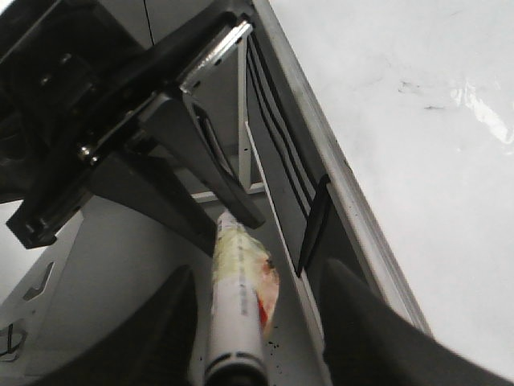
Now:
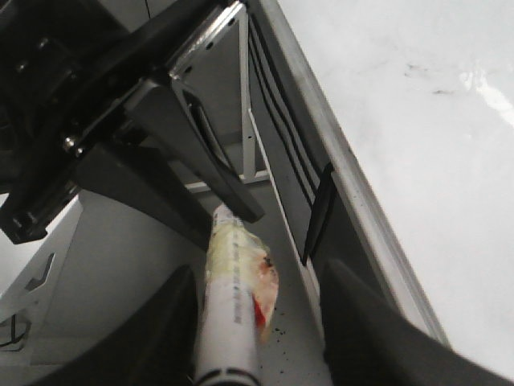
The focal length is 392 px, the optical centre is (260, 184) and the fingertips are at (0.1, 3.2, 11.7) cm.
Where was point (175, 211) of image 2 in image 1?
[182, 217]
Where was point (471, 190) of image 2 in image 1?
[460, 200]
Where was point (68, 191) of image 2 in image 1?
[80, 198]
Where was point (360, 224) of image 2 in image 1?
[354, 233]
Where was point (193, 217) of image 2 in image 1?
[198, 223]
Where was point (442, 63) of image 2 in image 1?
[434, 80]
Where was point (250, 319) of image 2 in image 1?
[255, 312]
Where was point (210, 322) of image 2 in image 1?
[220, 314]
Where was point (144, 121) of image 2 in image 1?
[156, 132]
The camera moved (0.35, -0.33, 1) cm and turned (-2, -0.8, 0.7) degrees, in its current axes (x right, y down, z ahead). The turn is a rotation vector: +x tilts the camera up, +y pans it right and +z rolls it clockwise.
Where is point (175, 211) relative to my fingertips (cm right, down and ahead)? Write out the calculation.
Match in image 1: (182, 217)
Lens distortion: small
Without the rotation = (182, 217) rotated by (2, 0.8, -0.7) degrees = (188, 204)
Parallax in x = 188 − 175 = 13 px
Pixels from centre = 188 − 260 = -72 px
Depth = (focal length × move right − pixels from centre × move ahead) ÷ parallax = (392 × 0.35 − (-72) × 1) ÷ 13 = (137.2 − (-72)) ÷ 13 = 209.2 ÷ 13 = 16.1 cm
Right of the camera = (x − centre x) × depth ÷ focal length = (175 − 260) × 16.1 ÷ 392 = -3.5 cm
Down from the camera = (y − centre y) × depth ÷ focal length = (211 − 184) × 16.1 ÷ 392 = 1.1 cm
From the fingertips = (right, down, depth) − fingertips = (-3.5, 1.1, 16.1) − (0.1, 3.2, 11.7) = (-3.6, -2.1, 4.4) cm
Between the fingers? no
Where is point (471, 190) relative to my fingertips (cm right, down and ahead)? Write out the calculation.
Match in image 1: (460, 200)
Lens distortion: small
Without the rotation = (460, 200) rotated by (2, 0.8, -0.7) degrees = (467, 184)
Parallax in y = 184 − 190 = -6 px, too small to triangulate
Depth ≈ 24.0 cm
Right of the camera = (x − centre x) × depth ÷ focal length = (471 − 260) × 24.0 ÷ 392 = 12.9 cm
Down from the camera = (y − centre y) × depth ÷ focal length = (190 − 184) × 24.0 ÷ 392 = 0.4 cm
From the fingertips = (right, down, depth) − fingertips = (12.9, 0.4, 24.0) − (0.1, 3.2, 11.7) = (12.8, -2.8, 12.3) cm
Between the fingers? no
